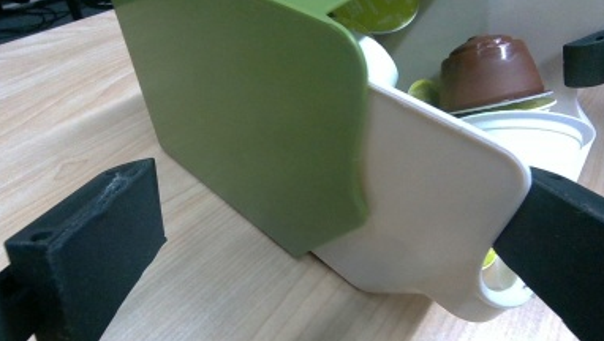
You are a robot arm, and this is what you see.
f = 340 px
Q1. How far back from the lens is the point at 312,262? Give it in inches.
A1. ~7.2 inches

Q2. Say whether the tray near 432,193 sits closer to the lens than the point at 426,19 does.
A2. yep

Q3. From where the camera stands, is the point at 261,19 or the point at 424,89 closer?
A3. the point at 261,19

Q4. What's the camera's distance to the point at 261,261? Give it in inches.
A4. ~7.1 inches

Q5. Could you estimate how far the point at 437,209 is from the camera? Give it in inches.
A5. ~3.6 inches

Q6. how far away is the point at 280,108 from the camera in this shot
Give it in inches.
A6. ~4.6 inches

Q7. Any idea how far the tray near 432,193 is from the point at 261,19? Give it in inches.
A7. ~2.7 inches

